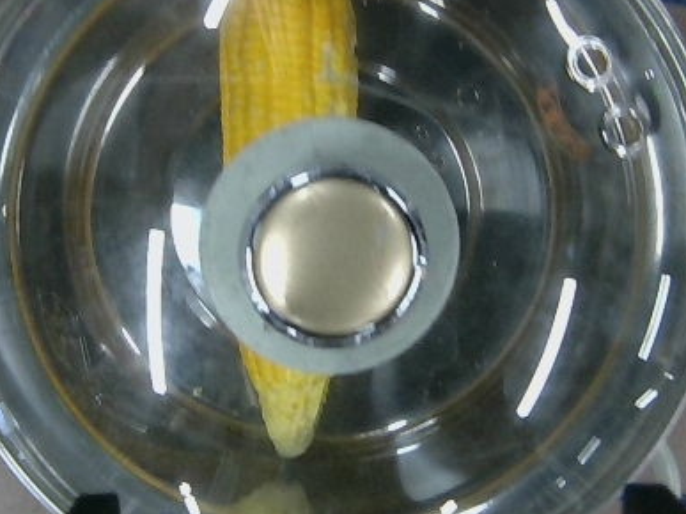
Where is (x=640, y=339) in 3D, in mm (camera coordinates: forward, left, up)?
(269, -95, -26)

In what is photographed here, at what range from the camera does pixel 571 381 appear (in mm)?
288

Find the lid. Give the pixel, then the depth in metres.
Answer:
(568, 316), 0.308 metres

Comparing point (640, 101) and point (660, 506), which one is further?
point (640, 101)

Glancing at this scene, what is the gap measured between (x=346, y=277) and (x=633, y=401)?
12.7 cm

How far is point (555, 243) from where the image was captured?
325mm

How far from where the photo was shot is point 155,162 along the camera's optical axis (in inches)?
12.74

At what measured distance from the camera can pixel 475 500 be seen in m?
0.275

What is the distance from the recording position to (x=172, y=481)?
0.269m

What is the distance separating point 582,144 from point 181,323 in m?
0.169

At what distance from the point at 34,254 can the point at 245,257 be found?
109 millimetres

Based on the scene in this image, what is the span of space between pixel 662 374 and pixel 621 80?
0.094m

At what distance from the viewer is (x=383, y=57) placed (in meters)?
0.327

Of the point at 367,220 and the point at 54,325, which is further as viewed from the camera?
the point at 54,325

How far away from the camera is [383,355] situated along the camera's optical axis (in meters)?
0.214

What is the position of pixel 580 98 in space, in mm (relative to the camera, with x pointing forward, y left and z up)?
(285, -81, 55)

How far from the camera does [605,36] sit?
10.34 inches

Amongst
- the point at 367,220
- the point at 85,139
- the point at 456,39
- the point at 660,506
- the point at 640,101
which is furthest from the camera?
the point at 456,39
